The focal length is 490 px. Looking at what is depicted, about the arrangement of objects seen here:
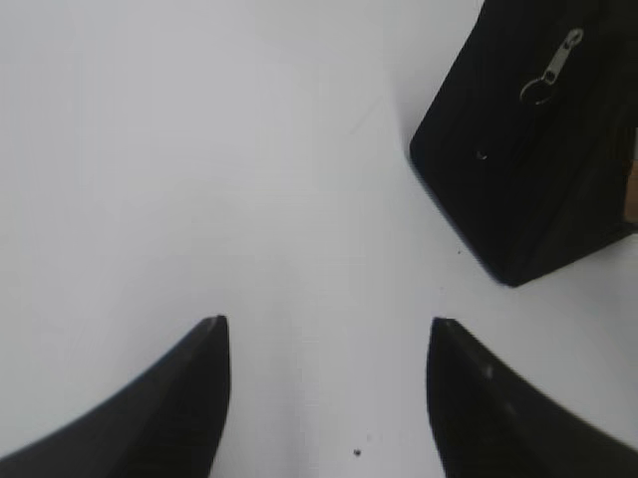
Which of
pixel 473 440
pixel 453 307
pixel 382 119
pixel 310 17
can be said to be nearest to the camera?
pixel 473 440

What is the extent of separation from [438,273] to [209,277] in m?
0.178

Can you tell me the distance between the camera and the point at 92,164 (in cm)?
43.4

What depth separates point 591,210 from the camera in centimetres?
33.9

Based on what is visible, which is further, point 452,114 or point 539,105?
point 452,114

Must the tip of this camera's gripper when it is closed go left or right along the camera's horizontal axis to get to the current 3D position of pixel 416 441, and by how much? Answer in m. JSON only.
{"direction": "right", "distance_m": 0.060}

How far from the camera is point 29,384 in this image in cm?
33.1

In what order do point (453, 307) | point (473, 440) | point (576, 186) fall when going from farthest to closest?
point (453, 307) → point (576, 186) → point (473, 440)

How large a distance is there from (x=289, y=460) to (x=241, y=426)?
0.037 meters

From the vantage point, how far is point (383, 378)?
0.341 meters

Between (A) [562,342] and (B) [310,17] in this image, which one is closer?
(A) [562,342]

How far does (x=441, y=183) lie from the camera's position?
0.412 metres

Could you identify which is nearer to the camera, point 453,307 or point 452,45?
point 453,307

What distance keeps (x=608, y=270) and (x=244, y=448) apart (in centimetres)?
30.9

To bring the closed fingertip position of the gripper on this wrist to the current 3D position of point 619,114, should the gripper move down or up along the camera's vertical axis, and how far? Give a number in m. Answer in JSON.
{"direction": "up", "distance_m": 0.095}

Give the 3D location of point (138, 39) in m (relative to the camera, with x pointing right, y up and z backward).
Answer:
(-0.193, 0.196, -0.528)

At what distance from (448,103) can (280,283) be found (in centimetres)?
18.9

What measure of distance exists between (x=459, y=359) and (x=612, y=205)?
311 mm

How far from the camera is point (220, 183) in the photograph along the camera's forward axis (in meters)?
0.426

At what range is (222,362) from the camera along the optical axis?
0.111 meters

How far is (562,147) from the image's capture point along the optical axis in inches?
11.99

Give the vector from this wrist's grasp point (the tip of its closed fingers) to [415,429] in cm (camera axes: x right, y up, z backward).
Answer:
(6.0, -10.1, -20.4)

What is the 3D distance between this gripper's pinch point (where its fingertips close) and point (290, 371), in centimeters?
23.3

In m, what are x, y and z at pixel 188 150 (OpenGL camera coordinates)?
(-0.118, 0.065, -0.445)

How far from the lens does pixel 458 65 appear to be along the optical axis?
35.6cm

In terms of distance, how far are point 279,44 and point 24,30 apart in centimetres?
27.4

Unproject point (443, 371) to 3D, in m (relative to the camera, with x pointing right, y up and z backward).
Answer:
(0.027, -0.032, -0.106)
